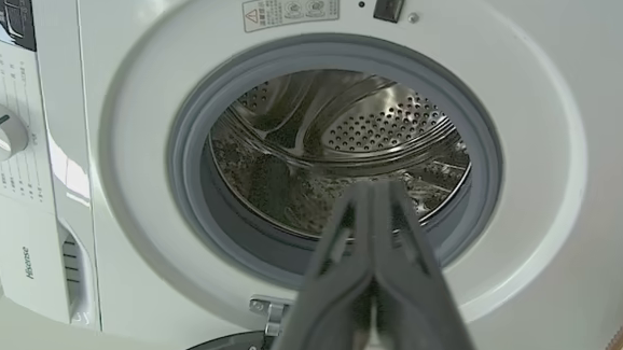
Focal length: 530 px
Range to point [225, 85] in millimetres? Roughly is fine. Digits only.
484
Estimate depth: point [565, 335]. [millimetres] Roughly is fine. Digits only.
644
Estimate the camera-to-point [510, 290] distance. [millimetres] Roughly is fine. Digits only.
605
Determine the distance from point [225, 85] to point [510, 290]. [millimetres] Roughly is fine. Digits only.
394
